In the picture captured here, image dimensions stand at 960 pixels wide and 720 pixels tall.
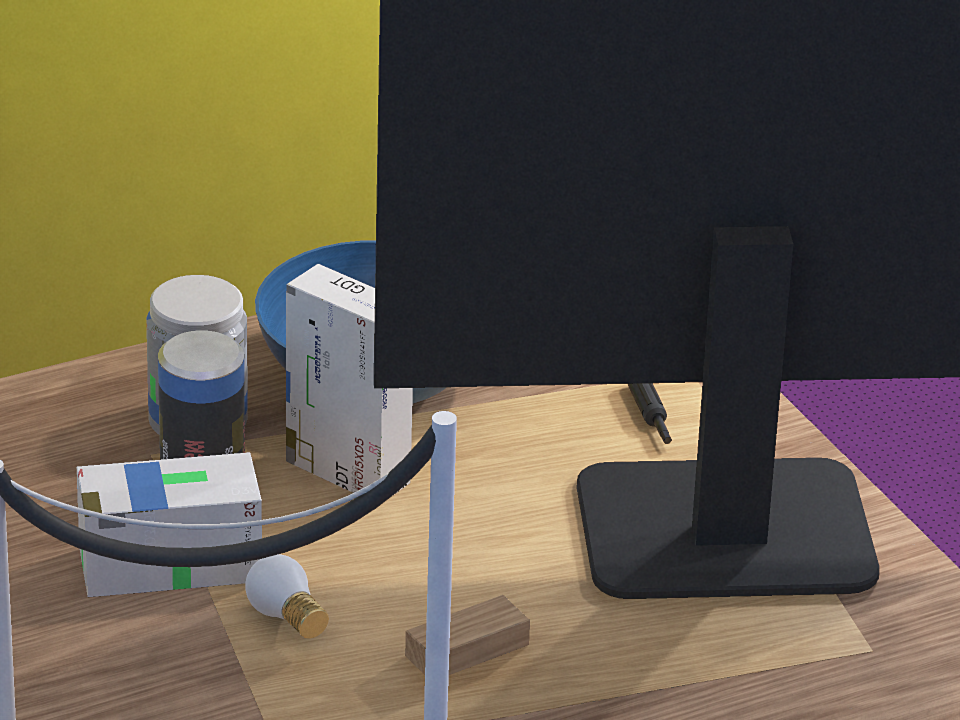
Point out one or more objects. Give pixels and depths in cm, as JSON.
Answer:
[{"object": "monitor", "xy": [676, 245], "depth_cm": 279.9}, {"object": "bulb", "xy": [285, 594], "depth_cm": 281.1}]

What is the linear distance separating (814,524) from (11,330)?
81.1 centimetres

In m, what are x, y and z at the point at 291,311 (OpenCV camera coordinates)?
(-0.145, -0.037, 2.931)

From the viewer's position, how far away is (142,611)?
2.847 meters

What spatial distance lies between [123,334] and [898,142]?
0.924 m

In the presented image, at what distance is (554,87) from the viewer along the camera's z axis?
2.717 m

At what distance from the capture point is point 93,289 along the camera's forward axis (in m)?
3.392

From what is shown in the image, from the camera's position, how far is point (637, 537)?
2.926 metres

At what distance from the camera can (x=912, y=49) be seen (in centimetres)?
272.3

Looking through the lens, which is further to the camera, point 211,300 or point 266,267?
point 266,267

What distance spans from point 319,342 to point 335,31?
52.3cm

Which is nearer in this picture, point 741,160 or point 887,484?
point 741,160

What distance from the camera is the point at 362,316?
2.886 m

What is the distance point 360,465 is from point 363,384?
0.076m

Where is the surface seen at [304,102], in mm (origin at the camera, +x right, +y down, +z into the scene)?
(-156, -229, 3395)

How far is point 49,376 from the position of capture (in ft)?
10.188

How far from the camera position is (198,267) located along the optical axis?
135.22 inches

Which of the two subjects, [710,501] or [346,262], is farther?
[346,262]
